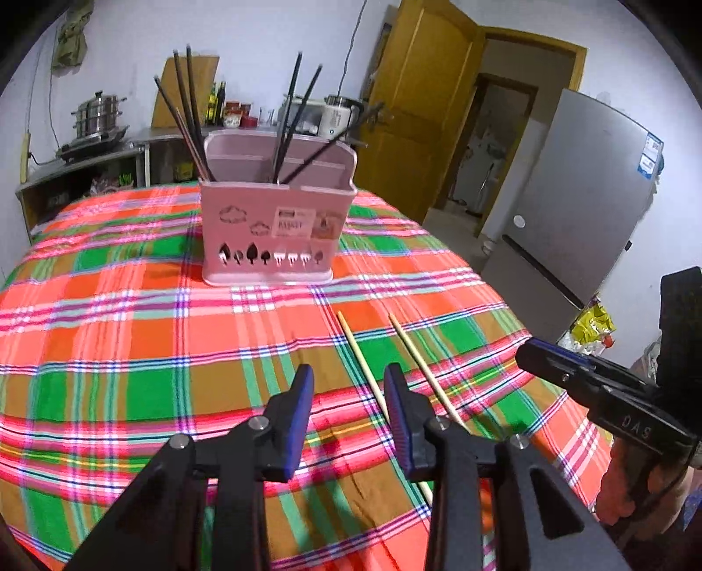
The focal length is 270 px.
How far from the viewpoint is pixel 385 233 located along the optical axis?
1.410 feet

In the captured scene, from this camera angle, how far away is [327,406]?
18.8 centimetres

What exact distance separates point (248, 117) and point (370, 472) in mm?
1630

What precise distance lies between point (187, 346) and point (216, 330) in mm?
30

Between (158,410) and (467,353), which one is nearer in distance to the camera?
(158,410)

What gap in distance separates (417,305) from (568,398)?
0.24 m

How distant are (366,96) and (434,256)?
1674 millimetres

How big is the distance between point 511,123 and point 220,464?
12.789 ft

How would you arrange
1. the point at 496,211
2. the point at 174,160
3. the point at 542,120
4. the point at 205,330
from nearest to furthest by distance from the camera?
1. the point at 205,330
2. the point at 174,160
3. the point at 542,120
4. the point at 496,211

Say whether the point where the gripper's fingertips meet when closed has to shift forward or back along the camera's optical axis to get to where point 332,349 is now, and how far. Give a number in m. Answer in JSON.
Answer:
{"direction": "forward", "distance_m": 0.100}

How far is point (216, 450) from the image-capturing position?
6.2cm

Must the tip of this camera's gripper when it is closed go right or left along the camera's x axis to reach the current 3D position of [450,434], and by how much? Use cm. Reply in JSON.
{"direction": "right", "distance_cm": 3.1}

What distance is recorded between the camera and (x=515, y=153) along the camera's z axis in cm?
211.7

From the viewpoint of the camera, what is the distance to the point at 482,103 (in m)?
2.44

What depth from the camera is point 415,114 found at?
136.5cm

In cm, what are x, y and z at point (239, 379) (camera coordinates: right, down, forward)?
(-8.1, 5.8, 18.6)

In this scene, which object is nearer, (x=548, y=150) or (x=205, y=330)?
(x=205, y=330)

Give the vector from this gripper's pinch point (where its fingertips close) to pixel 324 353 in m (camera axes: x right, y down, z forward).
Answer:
(-0.019, 0.009, 0.095)

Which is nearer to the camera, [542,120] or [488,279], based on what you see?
[488,279]

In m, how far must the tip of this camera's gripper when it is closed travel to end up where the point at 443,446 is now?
0.07

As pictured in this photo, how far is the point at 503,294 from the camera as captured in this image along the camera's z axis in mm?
1033

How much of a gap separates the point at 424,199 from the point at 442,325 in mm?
1933

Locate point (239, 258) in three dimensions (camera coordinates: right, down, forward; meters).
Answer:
(-0.107, -0.043, 0.252)

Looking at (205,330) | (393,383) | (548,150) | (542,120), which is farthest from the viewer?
(542,120)

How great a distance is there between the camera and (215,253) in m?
0.24

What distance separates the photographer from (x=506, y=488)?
50mm

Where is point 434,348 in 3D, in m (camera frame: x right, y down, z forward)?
(0.087, 0.047, 0.260)
